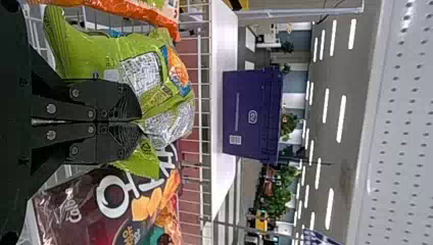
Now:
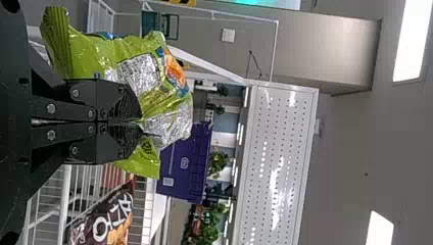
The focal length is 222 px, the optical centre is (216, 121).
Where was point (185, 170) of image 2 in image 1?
[254, 126]
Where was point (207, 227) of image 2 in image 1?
[279, 188]
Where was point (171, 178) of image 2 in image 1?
[238, 135]
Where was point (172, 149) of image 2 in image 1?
[236, 101]
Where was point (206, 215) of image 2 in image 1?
[277, 178]
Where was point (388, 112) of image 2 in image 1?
out of view
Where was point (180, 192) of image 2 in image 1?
[250, 152]
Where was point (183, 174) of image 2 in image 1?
[252, 129]
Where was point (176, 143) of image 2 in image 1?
[240, 93]
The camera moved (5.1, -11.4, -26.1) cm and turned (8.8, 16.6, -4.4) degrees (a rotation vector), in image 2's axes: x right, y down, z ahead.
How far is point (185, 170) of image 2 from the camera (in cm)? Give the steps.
Same point in image 1: (254, 126)
Lens distortion: small
Corrected for the turn = (254, 126) rotated by (-8.8, -16.6, 4.4) degrees = (187, 161)
Parallax in y = 161 - 170 = -9 px, too small to triangulate
Depth by eye: about 150.1 cm
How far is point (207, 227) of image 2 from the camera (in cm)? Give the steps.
Same point in image 1: (279, 188)
Lens distortion: small
Corrected for the turn = (279, 188) rotated by (-8.8, -16.6, 4.4) degrees = (208, 227)
Parallax in x = 208 - 207 = 1 px, too small to triangulate
Depth by eye: about 846.7 cm
